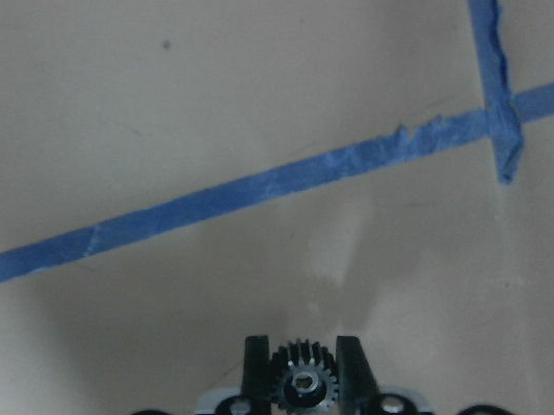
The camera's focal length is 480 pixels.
- sensor-to-surface at <218, 133> distance: 15.2 centimetres
- the surface at <71, 76> depth (from camera): 14.5 centimetres
- sensor-to-surface at <42, 347> distance: 17.4 centimetres
- distance camera to the surface at <463, 344>: 17.9 centimetres
- range to the surface at <459, 211>: 16.2 centimetres
- the surface at <71, 76> ↔ the surface at <463, 344> distance: 16.2 centimetres
